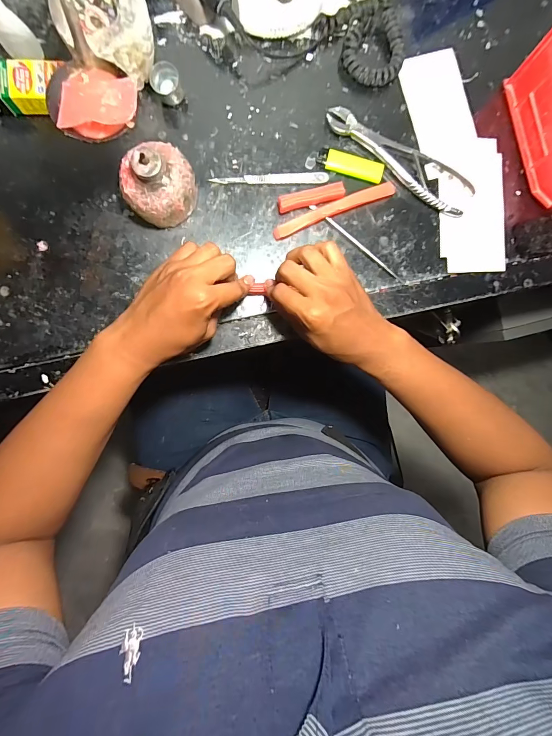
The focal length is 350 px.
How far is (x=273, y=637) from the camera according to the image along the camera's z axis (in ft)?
0.625

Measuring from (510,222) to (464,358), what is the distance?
2.790 ft

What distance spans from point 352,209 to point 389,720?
433 mm

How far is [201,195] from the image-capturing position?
1.312 ft

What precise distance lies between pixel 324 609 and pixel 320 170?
0.430 meters

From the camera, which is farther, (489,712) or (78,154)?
(78,154)

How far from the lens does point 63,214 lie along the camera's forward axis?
0.387 m

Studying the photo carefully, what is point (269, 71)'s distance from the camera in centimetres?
40.4

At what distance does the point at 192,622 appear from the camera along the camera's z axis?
20.7cm

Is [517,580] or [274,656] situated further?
[517,580]

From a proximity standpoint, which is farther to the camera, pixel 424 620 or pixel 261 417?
pixel 261 417

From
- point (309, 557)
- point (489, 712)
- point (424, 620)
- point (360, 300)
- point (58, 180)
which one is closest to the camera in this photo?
point (489, 712)

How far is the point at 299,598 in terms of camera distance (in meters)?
0.209

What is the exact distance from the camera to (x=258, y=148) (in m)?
0.404

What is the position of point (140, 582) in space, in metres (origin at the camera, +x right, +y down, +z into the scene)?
(-0.093, 0.147, 0.236)

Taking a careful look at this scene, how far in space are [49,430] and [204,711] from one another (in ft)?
0.828

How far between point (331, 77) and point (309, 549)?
499 mm

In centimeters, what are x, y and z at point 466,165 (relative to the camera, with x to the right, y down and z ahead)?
(23.2, -24.7, 42.1)

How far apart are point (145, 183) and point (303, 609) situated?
1.249ft

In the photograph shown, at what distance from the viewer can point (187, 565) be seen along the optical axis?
24.2 cm

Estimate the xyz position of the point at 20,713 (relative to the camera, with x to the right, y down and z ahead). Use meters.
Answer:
(-0.136, 0.184, 0.184)

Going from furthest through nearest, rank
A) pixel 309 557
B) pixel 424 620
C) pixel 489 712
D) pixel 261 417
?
1. pixel 261 417
2. pixel 309 557
3. pixel 424 620
4. pixel 489 712

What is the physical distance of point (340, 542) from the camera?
24.6 centimetres
